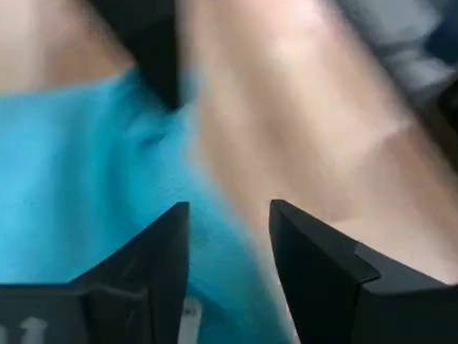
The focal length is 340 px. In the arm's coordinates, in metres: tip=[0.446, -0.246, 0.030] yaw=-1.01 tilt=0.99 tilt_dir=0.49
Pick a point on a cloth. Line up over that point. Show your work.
Cloth: pixel (10, 185)
Where the gripper would land: (215, 248)
Error right in the picture ≈ -0.084 m
Error up in the picture ≈ 0.023 m
Picture right, in the arm's axes = (cos(yaw), sin(yaw)) = (cos(-1.01), sin(-1.01)) = (0.532, -0.847)
Picture up, in the arm's axes = (-sin(yaw), cos(yaw)) = (0.847, 0.532)
Move = error right × picture right + error up × picture up = -0.084 × (0.532, -0.847) + 0.023 × (0.847, 0.532) = (-0.025, 0.083) m
New position = tip + move = (0.446, -0.246) + (-0.025, 0.083) = (0.421, -0.163) m
Distance to move = √((-0.025)² + 0.083²) = 0.087 m
Lined up already (within 0.02 m)? 0.087 ≥ 0.02, so no
